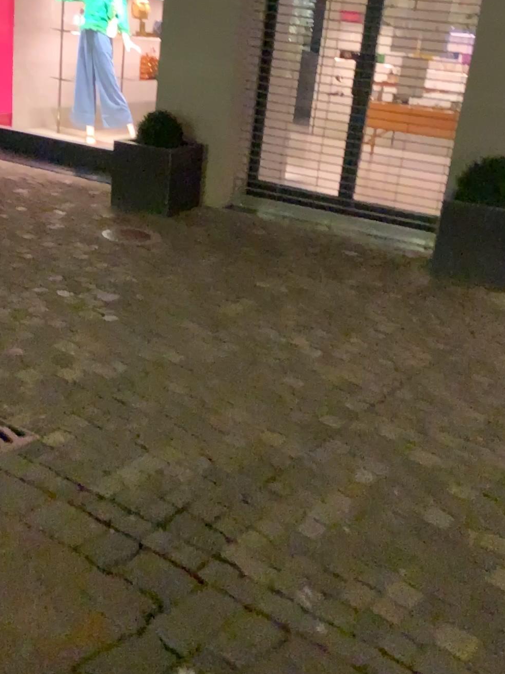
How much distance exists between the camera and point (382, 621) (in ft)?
7.05

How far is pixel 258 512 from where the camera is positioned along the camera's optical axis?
8.40ft

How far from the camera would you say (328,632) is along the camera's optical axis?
2086 mm

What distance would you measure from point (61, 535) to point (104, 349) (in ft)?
4.48

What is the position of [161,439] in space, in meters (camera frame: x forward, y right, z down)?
(2.93, -0.32, 0.36)

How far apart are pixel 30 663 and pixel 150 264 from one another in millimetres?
3063

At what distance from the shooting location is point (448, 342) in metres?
4.14

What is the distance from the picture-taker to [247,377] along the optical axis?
3493 mm

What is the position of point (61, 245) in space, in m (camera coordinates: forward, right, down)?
(4.88, -1.15, -0.55)

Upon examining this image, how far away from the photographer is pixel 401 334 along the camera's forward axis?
4.16 metres

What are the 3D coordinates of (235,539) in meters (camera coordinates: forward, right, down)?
(2.41, -0.05, 0.58)

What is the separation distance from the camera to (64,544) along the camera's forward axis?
230 cm

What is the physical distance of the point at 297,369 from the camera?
362cm

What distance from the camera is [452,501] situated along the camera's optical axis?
2.72 meters
